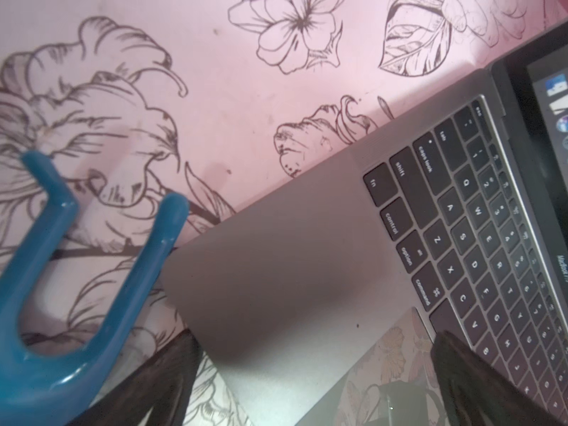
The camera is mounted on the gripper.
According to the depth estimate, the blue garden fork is 74 millimeters from the camera.
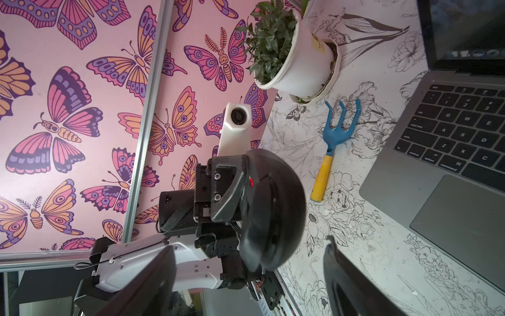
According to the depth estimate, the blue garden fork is 393 millimeters from the camera.
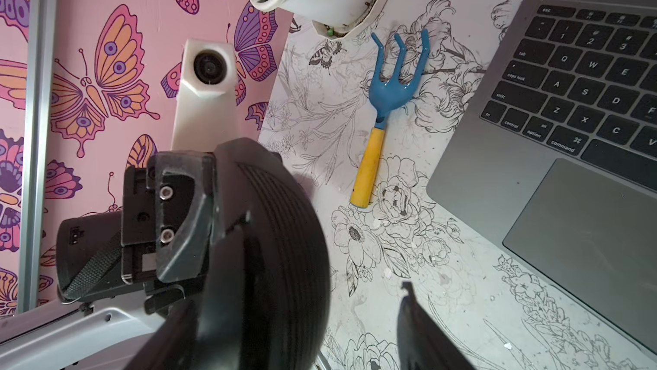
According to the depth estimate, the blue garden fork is 378 millimeters from the camera.
